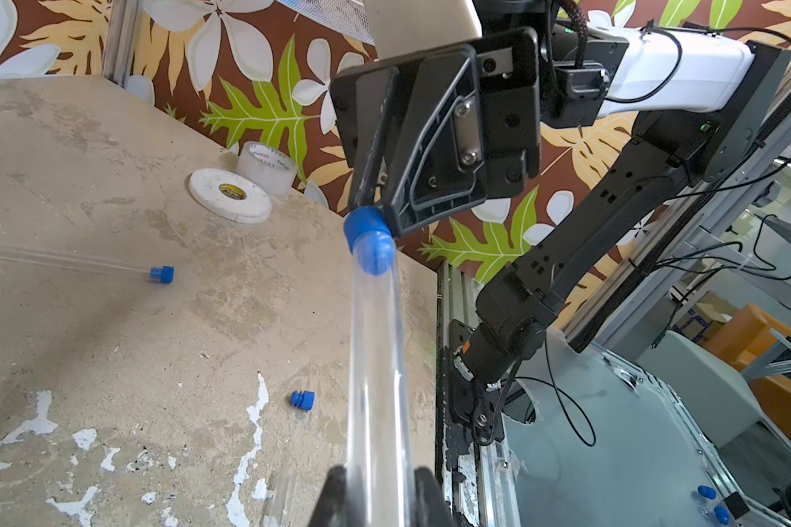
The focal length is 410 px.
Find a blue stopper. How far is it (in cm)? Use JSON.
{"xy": [366, 230], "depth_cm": 13.8}
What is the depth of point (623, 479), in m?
0.559
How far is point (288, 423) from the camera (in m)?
0.368
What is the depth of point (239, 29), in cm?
72.6
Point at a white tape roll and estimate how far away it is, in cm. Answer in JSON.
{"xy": [222, 190], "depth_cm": 61.1}
